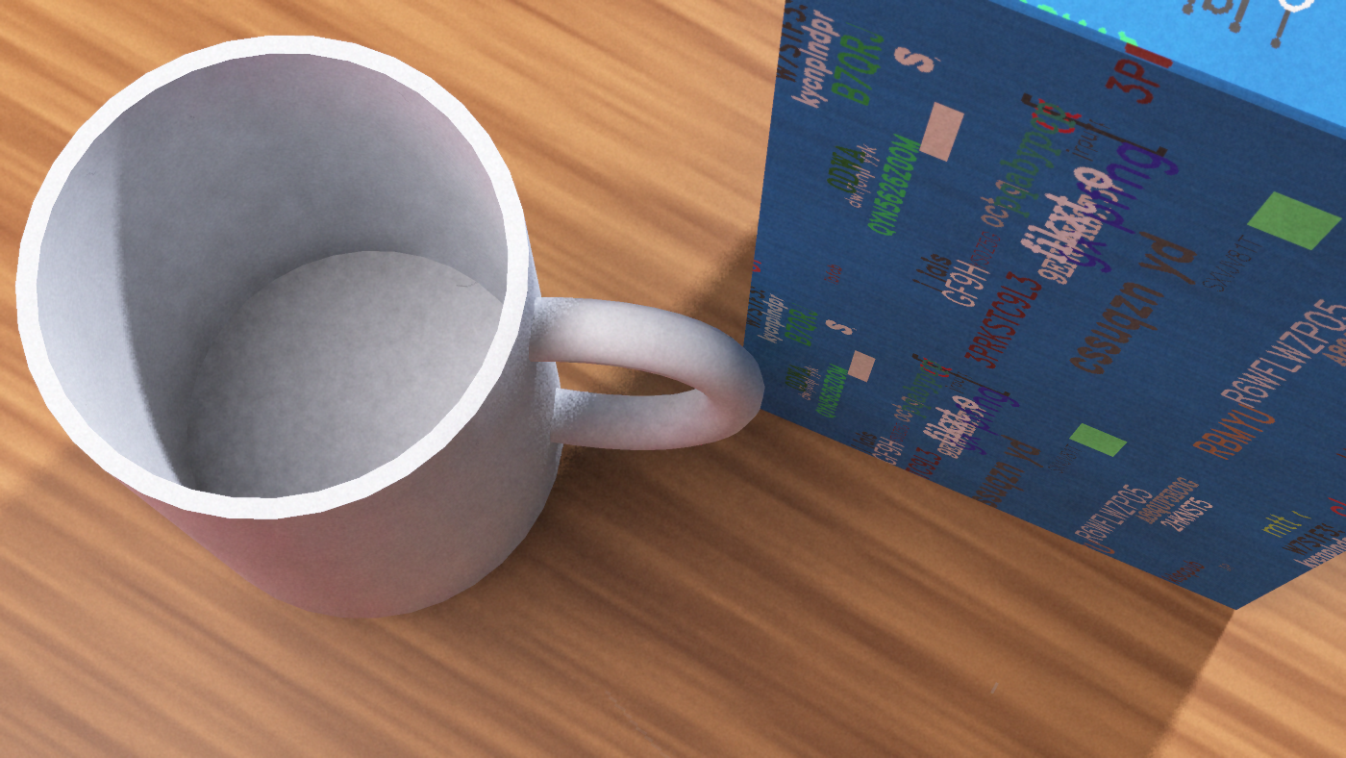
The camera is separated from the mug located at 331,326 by thirty-six centimetres.
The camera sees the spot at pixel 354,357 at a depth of thirty-six centimetres.
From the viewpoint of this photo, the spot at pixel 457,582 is thirty-four centimetres away.
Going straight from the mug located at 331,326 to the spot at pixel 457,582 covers six centimetres.
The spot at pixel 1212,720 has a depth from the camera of thirty-four centimetres.
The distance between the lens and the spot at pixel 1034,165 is twenty-one centimetres.
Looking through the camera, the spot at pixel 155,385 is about thirty-three centimetres away.
